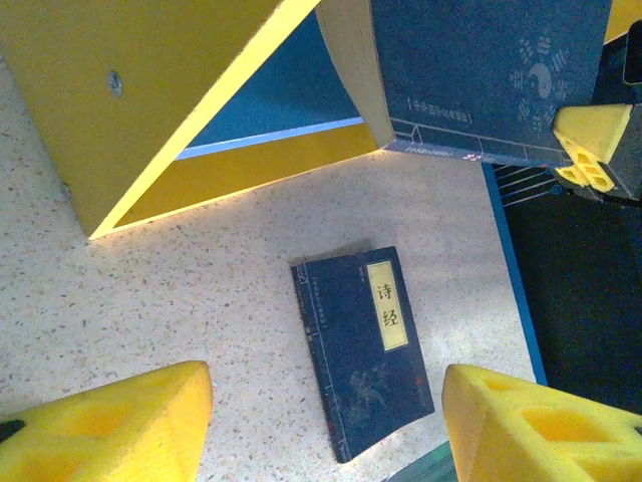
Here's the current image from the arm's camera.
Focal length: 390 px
Query: Please report the left/right offset of the held book at (x=482, y=70) from the gripper.
Result: right: 2.9 in
Query: Please report the left/right offset of the table book at (x=363, y=363) from the gripper.
Result: right: 1.5 in
Query: Using the camera on my hand, how far up or down is the held book at (x=482, y=70) from where I point?
Result: up: 2.4 in
Query: Along the approach vector, what's the offset from the TCP to the table book at (x=363, y=363)?
Result: approximately 8.8 in
